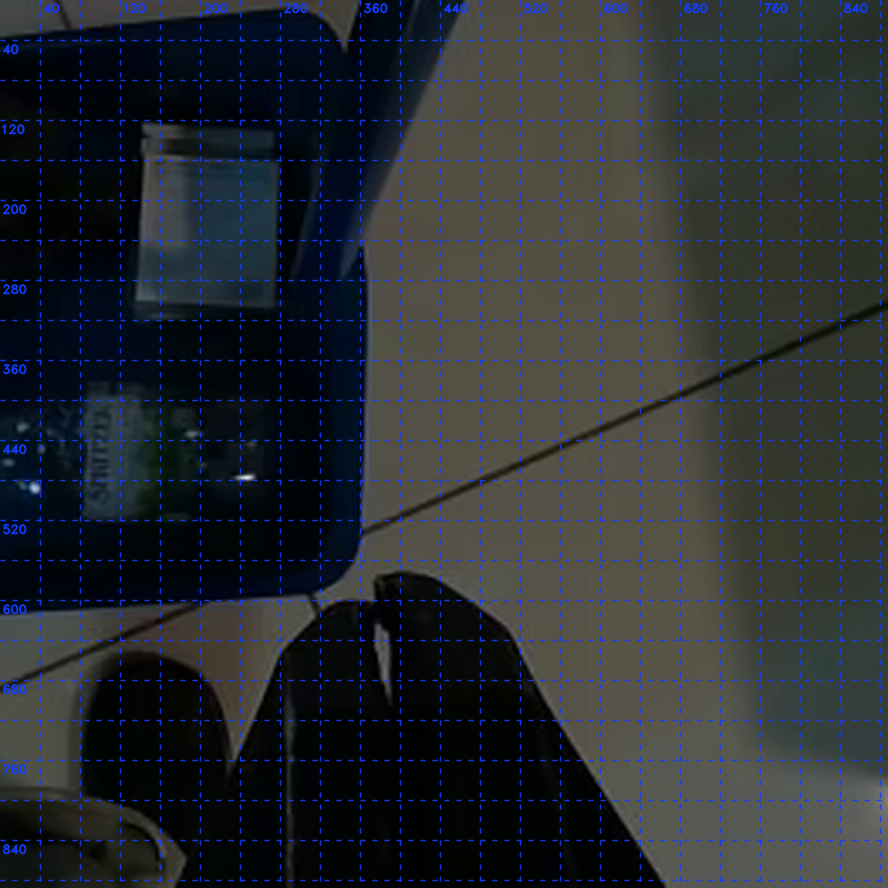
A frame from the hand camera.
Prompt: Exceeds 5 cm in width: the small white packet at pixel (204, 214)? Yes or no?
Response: yes

